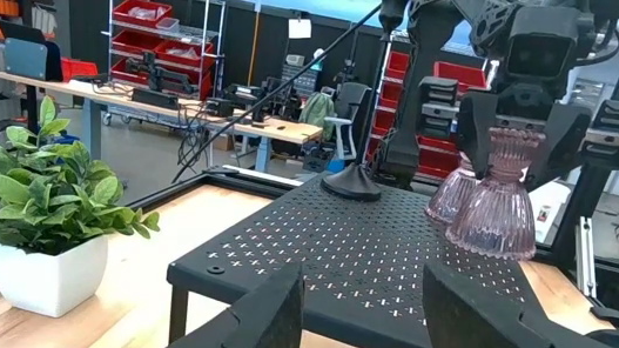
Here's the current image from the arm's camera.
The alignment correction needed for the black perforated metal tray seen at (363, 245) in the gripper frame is 1.4 cm right and 6.4 cm down.
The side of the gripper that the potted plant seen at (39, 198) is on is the left.
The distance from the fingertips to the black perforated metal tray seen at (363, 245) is 17.9 cm.
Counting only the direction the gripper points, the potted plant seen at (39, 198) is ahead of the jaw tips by 17.8 cm.
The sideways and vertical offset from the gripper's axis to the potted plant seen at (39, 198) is 23.4 cm left and 3.0 cm down.
